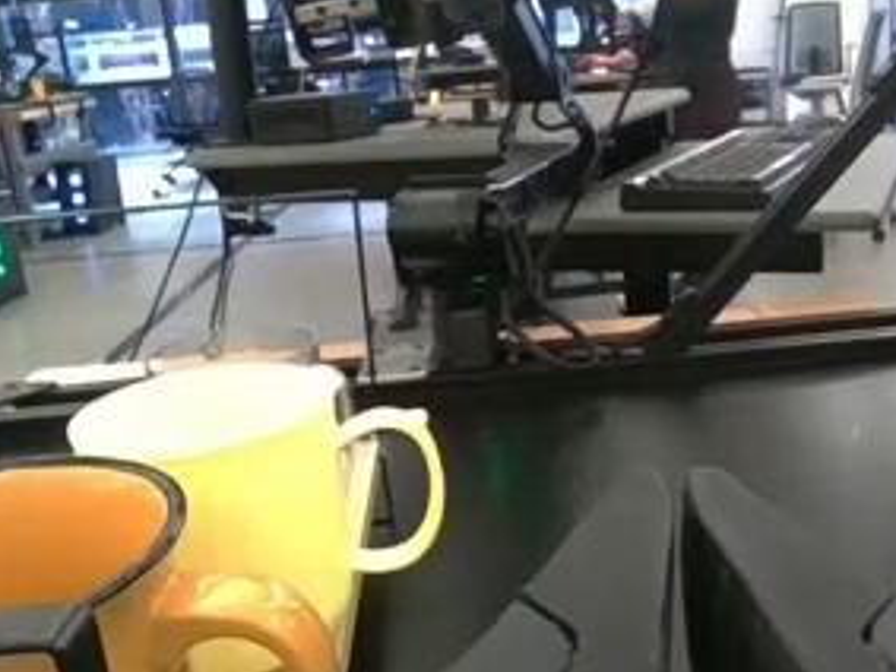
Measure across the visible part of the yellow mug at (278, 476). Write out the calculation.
True size ≈ 13.7 cm
Opposite edges: (96, 403), (436, 540)
Size in the image = √((436 − 96)² + (540 − 403)²) = 367 px
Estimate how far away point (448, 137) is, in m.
1.170
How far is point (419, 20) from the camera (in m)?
0.588
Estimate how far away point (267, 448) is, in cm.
33.0
